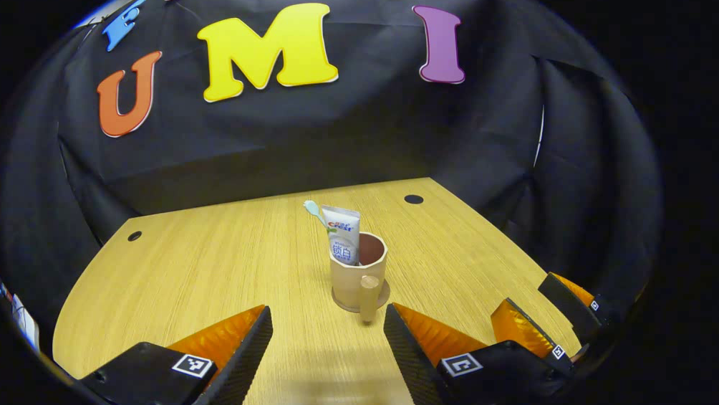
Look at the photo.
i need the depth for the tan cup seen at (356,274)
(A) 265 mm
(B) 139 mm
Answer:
(A) 265 mm
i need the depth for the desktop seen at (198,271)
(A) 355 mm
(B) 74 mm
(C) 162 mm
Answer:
(A) 355 mm
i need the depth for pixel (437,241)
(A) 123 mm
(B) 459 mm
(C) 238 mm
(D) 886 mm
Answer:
(B) 459 mm
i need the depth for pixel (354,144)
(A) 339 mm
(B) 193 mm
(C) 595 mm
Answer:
(C) 595 mm
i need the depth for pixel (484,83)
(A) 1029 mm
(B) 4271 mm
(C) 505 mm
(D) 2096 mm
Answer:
(C) 505 mm
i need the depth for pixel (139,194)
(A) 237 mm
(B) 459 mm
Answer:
(B) 459 mm
